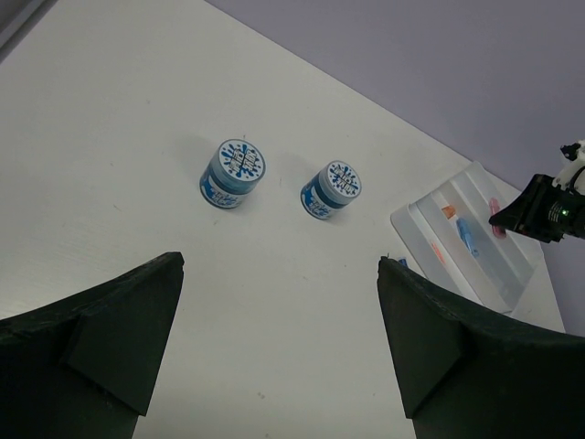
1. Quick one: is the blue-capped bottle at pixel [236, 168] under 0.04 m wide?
no
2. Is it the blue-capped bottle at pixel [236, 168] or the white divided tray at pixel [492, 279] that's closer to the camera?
the blue-capped bottle
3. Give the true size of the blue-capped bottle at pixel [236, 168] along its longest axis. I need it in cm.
9 cm
